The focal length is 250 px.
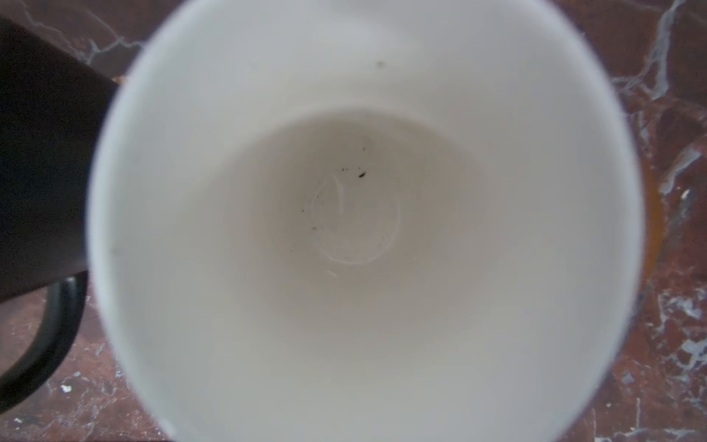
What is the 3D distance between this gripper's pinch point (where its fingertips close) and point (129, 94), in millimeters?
94

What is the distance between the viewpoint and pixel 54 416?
166 mm

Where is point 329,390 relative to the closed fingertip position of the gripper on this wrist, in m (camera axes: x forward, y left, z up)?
(-0.036, 0.002, 0.014)

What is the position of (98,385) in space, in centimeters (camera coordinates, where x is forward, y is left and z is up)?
(16.3, 16.1, -10.0)

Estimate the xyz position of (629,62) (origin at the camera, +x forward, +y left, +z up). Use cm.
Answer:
(13.8, -15.7, 8.3)

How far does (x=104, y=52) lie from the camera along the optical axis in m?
0.140

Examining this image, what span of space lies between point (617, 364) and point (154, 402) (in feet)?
0.791

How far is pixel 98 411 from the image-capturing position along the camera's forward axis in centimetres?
16.5

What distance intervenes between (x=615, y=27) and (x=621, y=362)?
18.5 centimetres

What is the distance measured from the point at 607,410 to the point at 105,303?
26.1 cm

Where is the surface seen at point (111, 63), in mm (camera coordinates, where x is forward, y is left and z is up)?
(141, 131, 84)

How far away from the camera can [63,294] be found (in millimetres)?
101

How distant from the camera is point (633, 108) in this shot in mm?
140

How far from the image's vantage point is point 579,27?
13.6 cm

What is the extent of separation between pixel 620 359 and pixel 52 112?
0.287 metres

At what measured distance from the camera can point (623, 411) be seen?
16.1cm

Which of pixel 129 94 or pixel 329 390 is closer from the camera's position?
pixel 129 94

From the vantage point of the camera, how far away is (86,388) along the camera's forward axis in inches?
6.44

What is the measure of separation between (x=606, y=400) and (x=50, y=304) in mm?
303

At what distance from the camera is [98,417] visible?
6.53 inches

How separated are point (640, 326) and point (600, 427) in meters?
0.067
